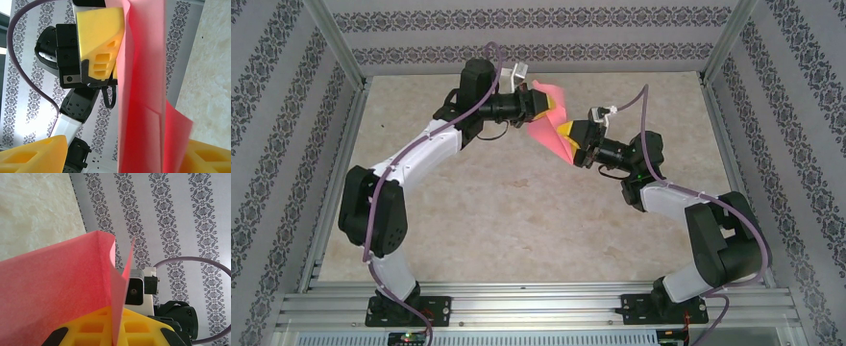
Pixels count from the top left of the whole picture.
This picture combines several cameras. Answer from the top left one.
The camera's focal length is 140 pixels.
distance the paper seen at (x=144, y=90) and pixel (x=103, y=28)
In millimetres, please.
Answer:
36mm
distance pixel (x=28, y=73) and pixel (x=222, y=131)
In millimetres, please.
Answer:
878mm
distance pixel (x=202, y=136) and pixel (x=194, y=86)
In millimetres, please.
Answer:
195mm
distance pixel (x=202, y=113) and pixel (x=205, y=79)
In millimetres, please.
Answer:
117mm
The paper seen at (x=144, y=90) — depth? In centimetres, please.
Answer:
6.6cm
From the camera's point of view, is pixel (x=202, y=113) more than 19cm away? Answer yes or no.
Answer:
Yes
